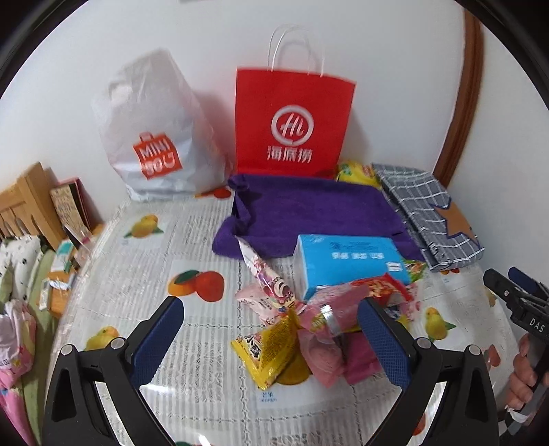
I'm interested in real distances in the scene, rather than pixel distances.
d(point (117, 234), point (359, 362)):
451 millimetres
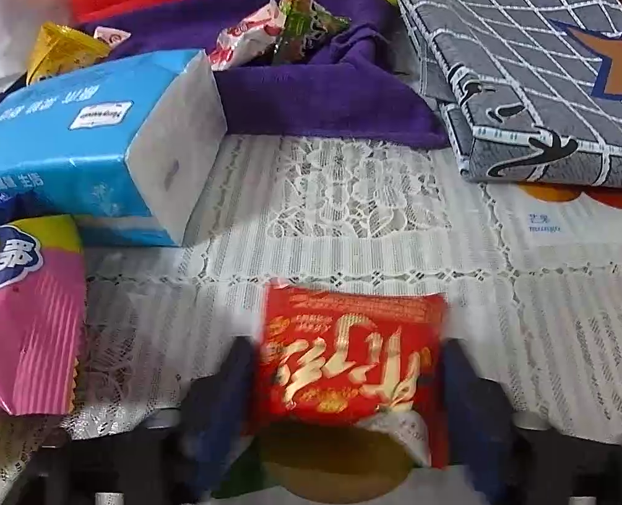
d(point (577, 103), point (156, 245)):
235 millimetres
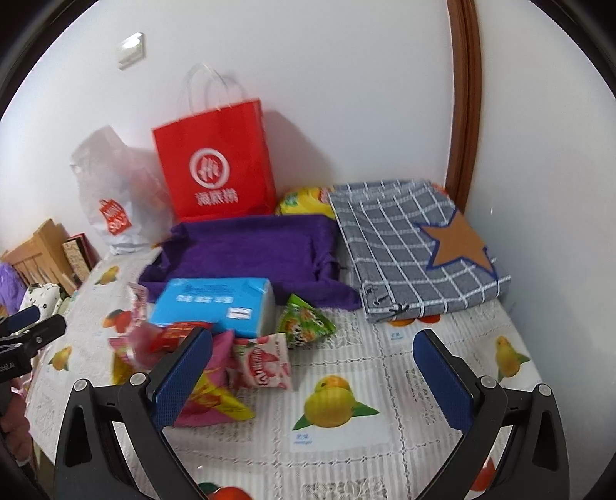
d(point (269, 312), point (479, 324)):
299 millimetres
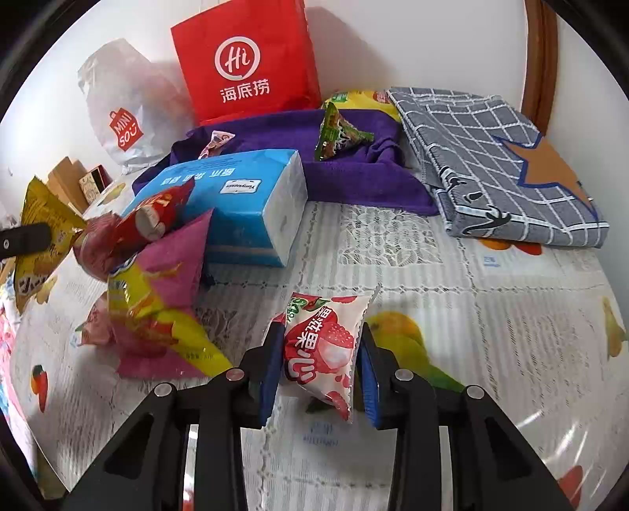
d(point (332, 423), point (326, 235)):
136 millimetres
